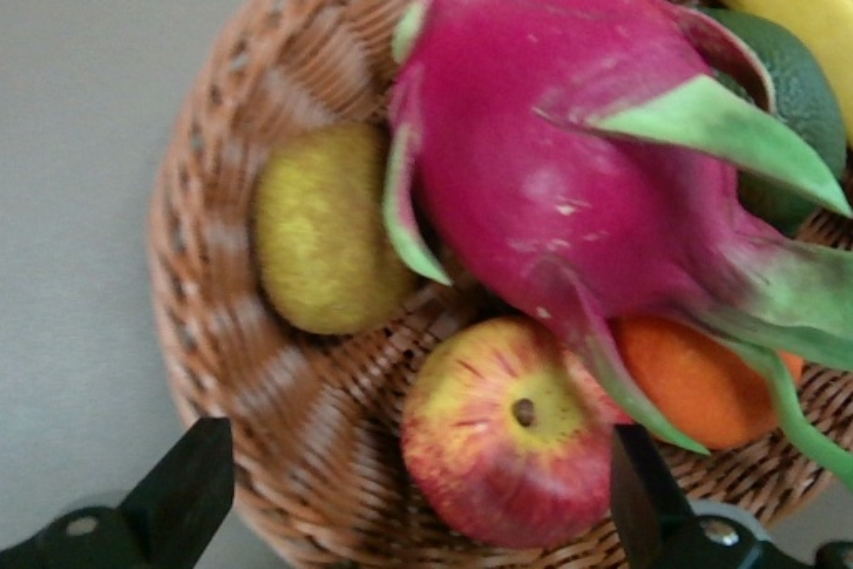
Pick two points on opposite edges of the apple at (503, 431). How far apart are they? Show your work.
True span ≈ 7.0 cm
Edges: (433, 350), (587, 529)
Apparent span = √((587 - 433)² + (529 - 350)²) = 236 px
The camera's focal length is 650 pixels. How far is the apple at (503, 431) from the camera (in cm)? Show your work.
Depth = focal length · true span / apparent span = 650 · 7.0 / 236 = 19.3 cm
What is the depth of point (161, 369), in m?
0.24
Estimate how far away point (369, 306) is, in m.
0.20
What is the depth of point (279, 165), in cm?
19.5
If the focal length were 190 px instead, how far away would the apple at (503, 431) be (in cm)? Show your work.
Depth = focal length · true span / apparent span = 190 · 7.0 / 236 = 5.6 cm
